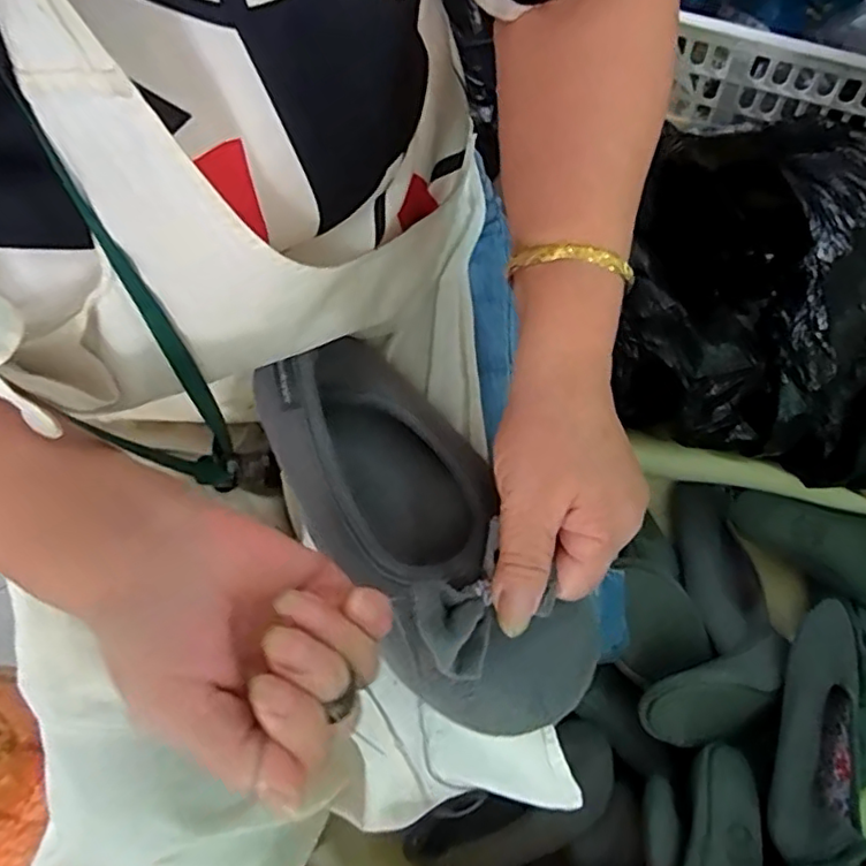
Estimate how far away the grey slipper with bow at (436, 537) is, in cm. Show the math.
Endpoints: (283, 360), (555, 724)
Physical size ≈ 22.0 cm
Apparent size = √((555 - 283)² + (724 - 360)²) = 454 px
Focal length ≈ 670 px
Distance from the camera = focal length · physical size / apparent size = 670 · 22.0 / 454 = 32.5 cm
